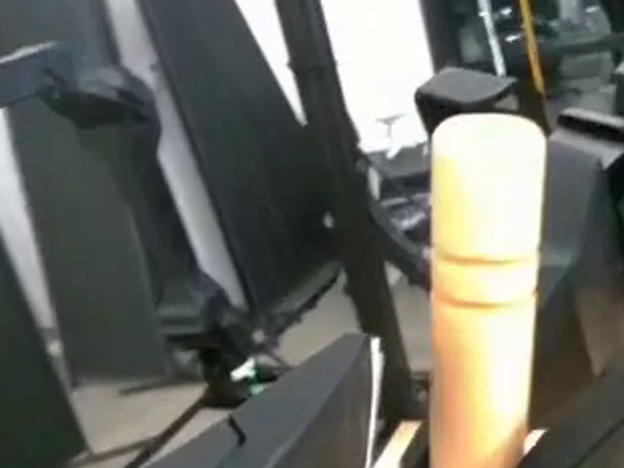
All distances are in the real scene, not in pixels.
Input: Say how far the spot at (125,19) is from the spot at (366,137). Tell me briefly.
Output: roughly 1.06 meters
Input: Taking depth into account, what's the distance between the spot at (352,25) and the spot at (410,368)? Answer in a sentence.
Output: That's roughly 2.91 meters.
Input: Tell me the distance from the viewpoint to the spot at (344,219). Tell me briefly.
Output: About 0.65 meters.
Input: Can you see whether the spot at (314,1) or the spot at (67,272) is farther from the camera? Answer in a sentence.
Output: I think the spot at (67,272).
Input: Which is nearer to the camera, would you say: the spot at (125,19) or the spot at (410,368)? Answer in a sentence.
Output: The spot at (410,368) sits closer.
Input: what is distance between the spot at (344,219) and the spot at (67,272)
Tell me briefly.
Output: Best guess: 2.43 meters.
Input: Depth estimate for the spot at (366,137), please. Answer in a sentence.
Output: It's about 2.98 meters away.
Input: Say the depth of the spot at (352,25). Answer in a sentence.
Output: I'd say 3.35 meters.
